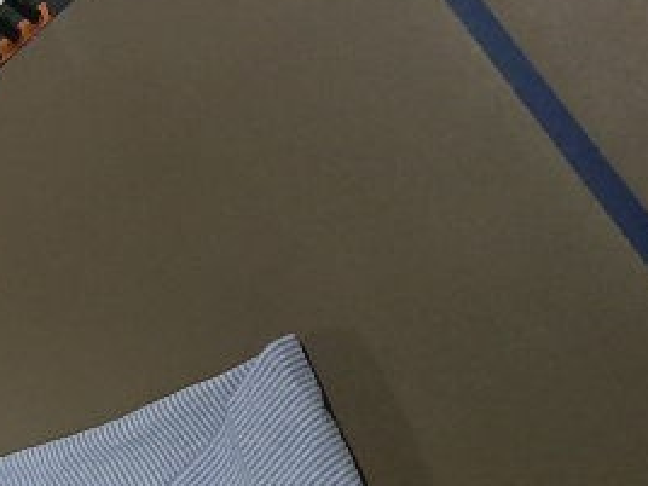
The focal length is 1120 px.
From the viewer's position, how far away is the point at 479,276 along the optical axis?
0.380 meters

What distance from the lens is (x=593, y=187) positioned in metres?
0.372

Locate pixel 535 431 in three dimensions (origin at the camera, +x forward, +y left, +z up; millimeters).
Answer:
(360, -68, -61)

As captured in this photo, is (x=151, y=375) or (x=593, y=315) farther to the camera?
(x=151, y=375)

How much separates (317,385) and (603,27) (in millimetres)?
155

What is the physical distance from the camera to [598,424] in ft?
1.158

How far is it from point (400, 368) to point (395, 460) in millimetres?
32

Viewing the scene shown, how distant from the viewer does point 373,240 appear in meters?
0.399

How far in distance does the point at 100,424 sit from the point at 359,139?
0.148 m

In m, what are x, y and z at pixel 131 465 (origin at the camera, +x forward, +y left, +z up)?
(0.415, 0.073, -0.084)

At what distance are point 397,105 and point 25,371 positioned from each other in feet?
0.601

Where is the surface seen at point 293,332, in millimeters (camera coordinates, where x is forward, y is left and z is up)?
(403, 11, -32)

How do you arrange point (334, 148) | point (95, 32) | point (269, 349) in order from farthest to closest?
point (95, 32)
point (334, 148)
point (269, 349)

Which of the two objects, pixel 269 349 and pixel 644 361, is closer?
pixel 644 361

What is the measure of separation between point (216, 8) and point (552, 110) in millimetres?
144

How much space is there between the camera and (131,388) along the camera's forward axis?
42.5 cm

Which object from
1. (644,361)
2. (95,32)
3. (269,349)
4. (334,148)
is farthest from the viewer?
(95,32)

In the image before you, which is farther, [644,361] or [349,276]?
[349,276]

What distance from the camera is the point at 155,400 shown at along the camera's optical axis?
16.54 inches

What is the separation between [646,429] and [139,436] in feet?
0.603

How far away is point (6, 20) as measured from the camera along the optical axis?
57.7 cm

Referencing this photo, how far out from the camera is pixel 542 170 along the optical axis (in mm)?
380

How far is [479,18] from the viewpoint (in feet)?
1.320
